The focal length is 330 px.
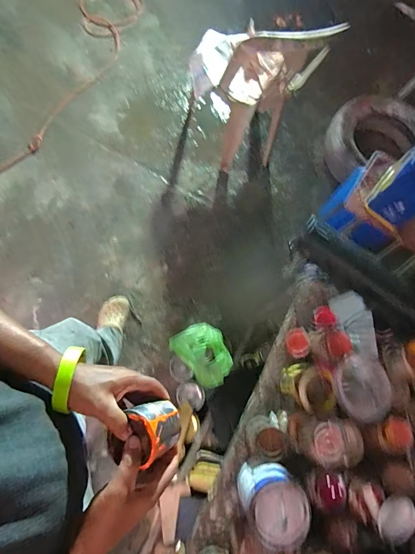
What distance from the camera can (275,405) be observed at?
0.72m

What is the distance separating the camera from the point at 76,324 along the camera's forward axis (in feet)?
2.58

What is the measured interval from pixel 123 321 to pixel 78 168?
2.596 feet

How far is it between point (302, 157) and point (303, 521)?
159.6 centimetres

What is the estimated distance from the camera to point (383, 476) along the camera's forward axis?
2.188 ft

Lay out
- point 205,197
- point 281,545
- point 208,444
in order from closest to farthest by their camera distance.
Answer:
point 281,545 < point 208,444 < point 205,197

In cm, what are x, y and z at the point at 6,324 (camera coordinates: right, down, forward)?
(-25.0, 5.9, 41.5)

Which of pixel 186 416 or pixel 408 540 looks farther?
pixel 186 416

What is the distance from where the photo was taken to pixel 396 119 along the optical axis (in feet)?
6.00

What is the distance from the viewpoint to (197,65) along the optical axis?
1.34 m

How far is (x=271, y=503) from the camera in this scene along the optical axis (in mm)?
549

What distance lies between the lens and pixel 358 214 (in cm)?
85.7

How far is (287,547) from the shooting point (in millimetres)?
542

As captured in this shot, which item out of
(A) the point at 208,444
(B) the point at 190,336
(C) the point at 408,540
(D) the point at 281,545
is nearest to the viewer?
(D) the point at 281,545

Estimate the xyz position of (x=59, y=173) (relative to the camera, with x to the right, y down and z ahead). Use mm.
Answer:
(-701, -490, 1585)

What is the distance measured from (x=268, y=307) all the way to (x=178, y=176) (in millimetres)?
782

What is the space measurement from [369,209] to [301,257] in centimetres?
61.4

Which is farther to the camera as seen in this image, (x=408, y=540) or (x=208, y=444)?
(x=208, y=444)

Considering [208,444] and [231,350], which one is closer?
[208,444]

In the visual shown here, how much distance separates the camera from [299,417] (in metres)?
0.67

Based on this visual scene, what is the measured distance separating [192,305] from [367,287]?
85.5 cm

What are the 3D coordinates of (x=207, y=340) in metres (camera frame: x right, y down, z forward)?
(-0.001, 0.245, 1.282)

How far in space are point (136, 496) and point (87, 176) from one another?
1501mm
